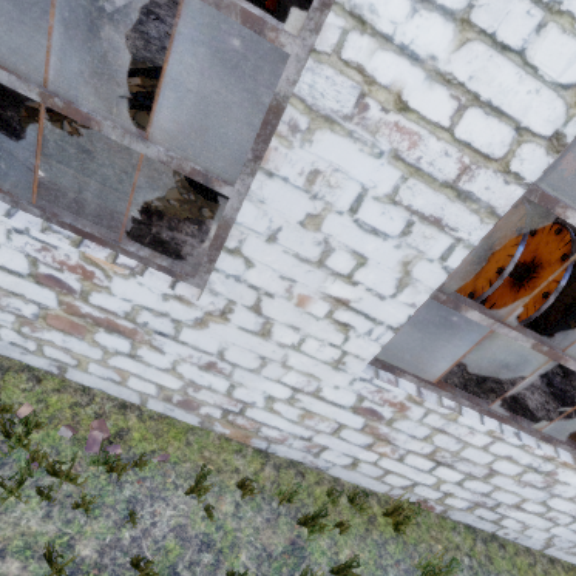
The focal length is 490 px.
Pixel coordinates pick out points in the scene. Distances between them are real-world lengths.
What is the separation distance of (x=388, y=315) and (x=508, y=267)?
3981 mm

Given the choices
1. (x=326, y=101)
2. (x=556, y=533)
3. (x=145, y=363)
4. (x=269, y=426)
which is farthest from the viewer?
(x=556, y=533)

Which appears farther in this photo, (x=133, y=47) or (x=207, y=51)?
(x=207, y=51)

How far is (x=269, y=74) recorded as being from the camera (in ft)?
40.6

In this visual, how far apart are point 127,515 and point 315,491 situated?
2085 mm

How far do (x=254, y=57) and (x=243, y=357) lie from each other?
9932mm

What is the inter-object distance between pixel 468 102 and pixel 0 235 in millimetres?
3604

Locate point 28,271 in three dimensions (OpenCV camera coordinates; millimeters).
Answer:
(-2172, -107, 4362)

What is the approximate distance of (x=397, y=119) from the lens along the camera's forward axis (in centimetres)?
312

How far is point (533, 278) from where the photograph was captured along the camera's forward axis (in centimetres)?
799

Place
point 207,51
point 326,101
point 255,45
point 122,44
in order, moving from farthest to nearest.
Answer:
point 255,45
point 207,51
point 122,44
point 326,101

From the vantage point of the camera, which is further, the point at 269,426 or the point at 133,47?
the point at 133,47

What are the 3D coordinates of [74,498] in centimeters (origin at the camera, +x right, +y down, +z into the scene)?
(-194, 194, 443)

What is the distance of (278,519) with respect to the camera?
5.05 m

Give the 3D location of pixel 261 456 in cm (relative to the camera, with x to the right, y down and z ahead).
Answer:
(-29, 196, 552)

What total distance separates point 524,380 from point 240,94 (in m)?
8.25

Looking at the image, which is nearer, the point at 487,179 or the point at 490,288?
the point at 487,179

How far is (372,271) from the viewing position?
3820mm

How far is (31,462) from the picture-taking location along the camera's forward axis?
4407 mm

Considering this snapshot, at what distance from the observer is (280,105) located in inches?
131

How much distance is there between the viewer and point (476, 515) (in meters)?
5.85

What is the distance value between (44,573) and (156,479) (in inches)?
48.2

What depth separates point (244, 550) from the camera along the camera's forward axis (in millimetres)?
4684
